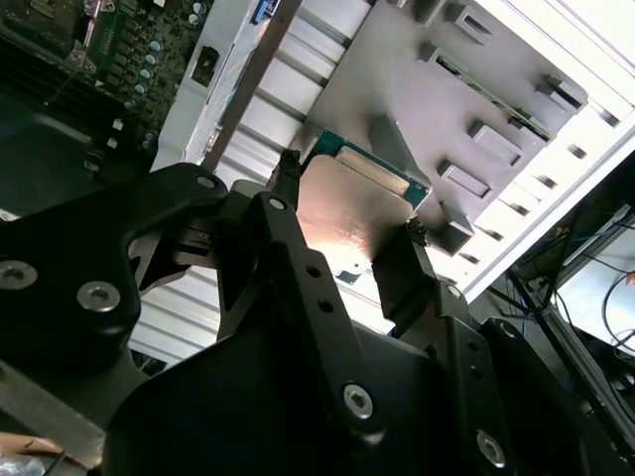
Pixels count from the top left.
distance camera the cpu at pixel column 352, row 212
14 cm

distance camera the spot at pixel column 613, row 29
34 cm

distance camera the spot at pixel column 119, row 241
8 cm

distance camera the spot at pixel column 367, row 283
50 cm

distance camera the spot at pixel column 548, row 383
10 cm

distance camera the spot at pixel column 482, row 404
8 cm

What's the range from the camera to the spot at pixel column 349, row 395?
6 cm

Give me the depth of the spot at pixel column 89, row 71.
35 cm

